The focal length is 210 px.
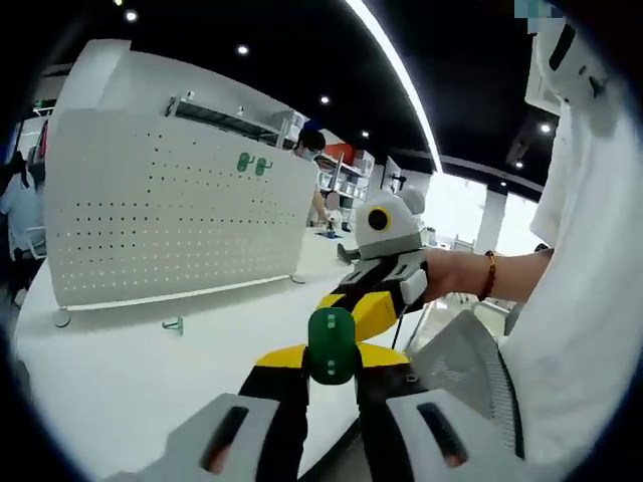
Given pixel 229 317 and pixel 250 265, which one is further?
pixel 250 265

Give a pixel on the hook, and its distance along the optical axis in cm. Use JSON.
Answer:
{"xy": [331, 345], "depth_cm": 9.7}

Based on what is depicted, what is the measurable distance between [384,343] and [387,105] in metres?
3.797

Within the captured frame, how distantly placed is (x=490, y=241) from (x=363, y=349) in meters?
5.930

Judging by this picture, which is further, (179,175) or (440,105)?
(440,105)

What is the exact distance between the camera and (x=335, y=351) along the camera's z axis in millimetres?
96

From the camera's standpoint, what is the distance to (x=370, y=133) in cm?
440.3

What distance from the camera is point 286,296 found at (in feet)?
1.807

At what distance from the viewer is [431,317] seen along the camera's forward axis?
92.32 inches

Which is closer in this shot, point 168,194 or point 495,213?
point 168,194

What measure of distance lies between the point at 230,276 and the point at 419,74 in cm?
302.9

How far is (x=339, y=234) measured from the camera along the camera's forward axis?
1905 millimetres

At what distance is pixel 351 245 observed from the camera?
1.516 meters

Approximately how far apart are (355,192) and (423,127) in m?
2.221

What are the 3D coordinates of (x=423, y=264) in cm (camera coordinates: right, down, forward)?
(9.5, 1.8, 19.2)

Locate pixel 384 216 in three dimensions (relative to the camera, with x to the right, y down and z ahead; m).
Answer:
(0.060, -0.031, 0.216)

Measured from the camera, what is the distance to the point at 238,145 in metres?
0.403

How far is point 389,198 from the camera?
0.217 meters
